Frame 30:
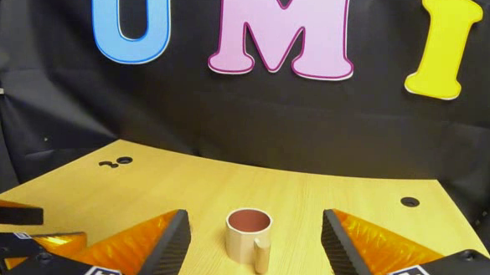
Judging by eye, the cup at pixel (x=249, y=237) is 39.0 cm from the camera.
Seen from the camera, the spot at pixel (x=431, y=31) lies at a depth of 47.6 cm.
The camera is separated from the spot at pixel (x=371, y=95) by 59.3 cm.
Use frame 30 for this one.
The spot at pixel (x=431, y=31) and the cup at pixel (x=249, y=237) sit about 62.8 cm from each other.
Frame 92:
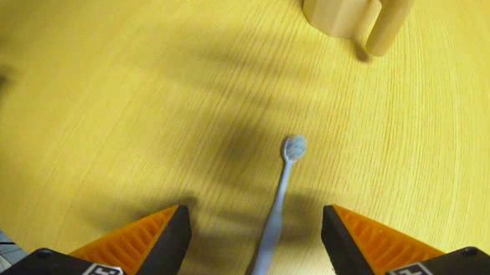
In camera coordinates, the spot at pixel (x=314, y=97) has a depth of 20.9 cm.
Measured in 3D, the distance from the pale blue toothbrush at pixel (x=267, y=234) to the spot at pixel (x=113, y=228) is 10.9 cm.
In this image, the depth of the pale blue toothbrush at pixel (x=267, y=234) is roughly 16.7 cm.
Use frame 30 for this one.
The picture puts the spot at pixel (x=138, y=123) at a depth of 86.4 cm.
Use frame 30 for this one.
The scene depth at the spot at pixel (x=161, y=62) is 67.9 cm.
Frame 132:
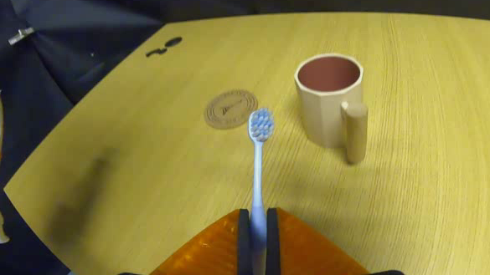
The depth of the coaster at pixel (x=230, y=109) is 42.5 cm.
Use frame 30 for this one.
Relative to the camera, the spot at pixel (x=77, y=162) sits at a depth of 76.0 cm.
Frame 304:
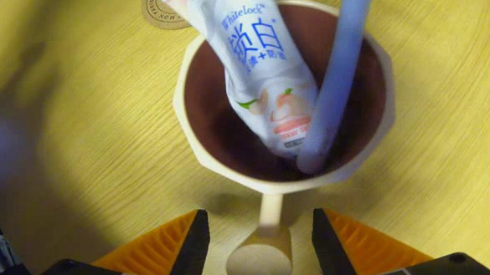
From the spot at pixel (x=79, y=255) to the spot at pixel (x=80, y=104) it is 16.6 cm.
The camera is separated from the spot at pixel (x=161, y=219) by 18.8 cm.
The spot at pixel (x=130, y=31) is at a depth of 23.0 cm.
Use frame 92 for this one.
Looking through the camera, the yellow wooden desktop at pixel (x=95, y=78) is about 22.0 cm away.
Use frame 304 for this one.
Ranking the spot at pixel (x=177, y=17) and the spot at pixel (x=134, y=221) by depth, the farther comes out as the spot at pixel (x=177, y=17).
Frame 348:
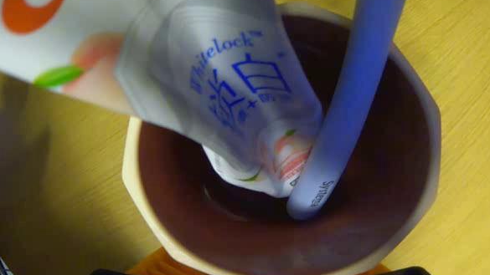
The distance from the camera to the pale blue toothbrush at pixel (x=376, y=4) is 5.3 cm.
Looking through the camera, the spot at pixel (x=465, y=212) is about 15.6 cm away.
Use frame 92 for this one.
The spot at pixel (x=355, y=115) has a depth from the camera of 20.2 cm.
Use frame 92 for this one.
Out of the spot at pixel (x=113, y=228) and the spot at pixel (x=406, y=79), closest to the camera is the spot at pixel (x=113, y=228).
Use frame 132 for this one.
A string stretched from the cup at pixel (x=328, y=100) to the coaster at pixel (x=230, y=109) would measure 19.8 cm.
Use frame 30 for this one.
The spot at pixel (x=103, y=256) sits 9.9 cm from the camera.
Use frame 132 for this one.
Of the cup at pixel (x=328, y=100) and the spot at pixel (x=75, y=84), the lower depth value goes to the cup at pixel (x=328, y=100).
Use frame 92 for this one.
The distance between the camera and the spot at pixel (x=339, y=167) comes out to 18.8 cm.
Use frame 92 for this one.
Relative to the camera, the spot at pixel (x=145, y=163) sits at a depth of 19.1 cm.
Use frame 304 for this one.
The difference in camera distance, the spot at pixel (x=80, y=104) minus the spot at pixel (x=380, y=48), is 14.1 cm.
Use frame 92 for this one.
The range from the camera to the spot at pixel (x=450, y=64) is 21.9 cm.
